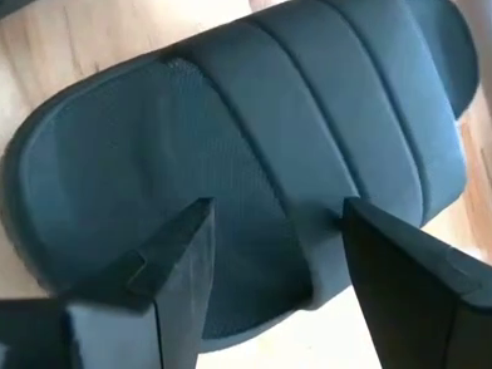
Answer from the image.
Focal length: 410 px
The black slide at pixel (284, 116): still ahead of the fingertips after they advance 38 mm in the direction they face? no
Report the black slide at pixel (284, 116)'s offset above or below the gripper's aim line in the gripper frame. up by 22 mm
